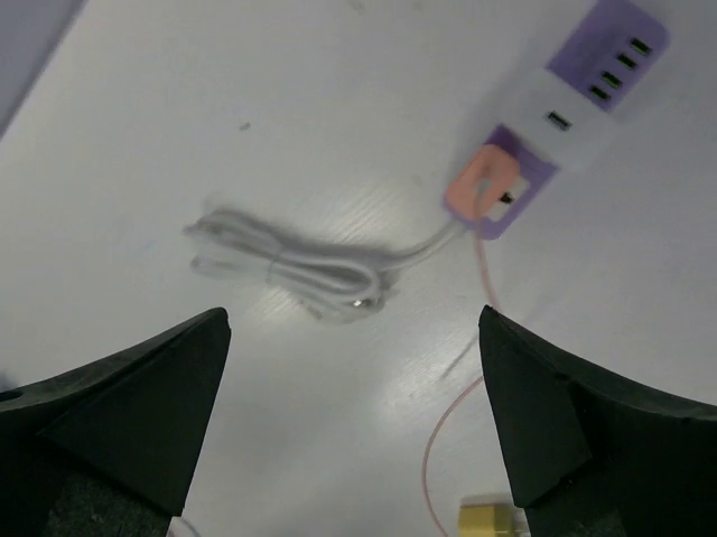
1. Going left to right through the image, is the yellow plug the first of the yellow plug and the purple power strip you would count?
yes
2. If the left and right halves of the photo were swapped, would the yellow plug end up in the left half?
yes
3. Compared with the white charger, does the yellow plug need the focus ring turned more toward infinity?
yes
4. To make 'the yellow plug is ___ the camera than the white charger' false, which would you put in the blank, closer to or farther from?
closer to
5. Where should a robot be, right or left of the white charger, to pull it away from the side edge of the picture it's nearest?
left
